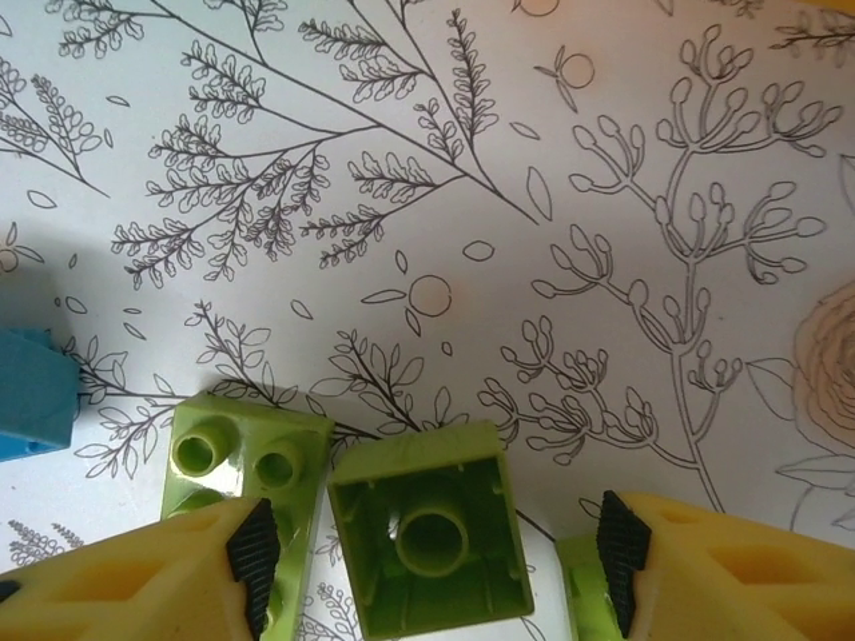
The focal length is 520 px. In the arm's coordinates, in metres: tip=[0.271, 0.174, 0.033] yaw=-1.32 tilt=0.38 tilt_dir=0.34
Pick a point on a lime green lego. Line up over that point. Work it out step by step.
Lime green lego: at (422, 501)
Where the gripper would land: (438, 516)
Gap right in the image ~ -0.003 m
Gap up in the image ~ 0.002 m
Image right, in the arm's axes = (cos(yaw), sin(yaw)) = (cos(-1.32), sin(-1.32)) = (0.248, -0.969)
Image up, in the arm's axes = (-sin(yaw), cos(yaw)) = (0.969, 0.248)
Move = gap right * image right + gap up * image up = -0.003 * (0.248, -0.969) + 0.002 * (0.969, 0.248) = (0.001, 0.003) m
Goal = tip + move = (0.271, 0.174) + (0.001, 0.003) = (0.272, 0.177) m
Length of the move = sqrt(0.001**2 + 0.003**2) = 0.003 m
Lined up before moving (within 0.02 m)? 0.003 < 0.02, so yes
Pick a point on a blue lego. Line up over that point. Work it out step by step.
Blue lego: at (40, 377)
Where the gripper would land: (438, 516)
Gap right in the image ~ -0.080 m
Gap up in the image ~ 0.025 m
Image right, in the arm's axes = (cos(yaw), sin(yaw)) = (cos(-1.32), sin(-1.32)) = (0.248, -0.969)
Image up, in the arm's axes = (-sin(yaw), cos(yaw)) = (0.969, 0.248)
Move = gap right * image right + gap up * image up = -0.080 * (0.248, -0.969) + 0.025 * (0.969, 0.248) = (0.004, 0.084) m
Goal = tip + move = (0.271, 0.174) + (0.004, 0.084) = (0.275, 0.258) m
Length of the move = sqrt(0.004**2 + 0.084**2) = 0.084 m
Lined up before moving (within 0.02 m)? 0.084 >= 0.02, so no
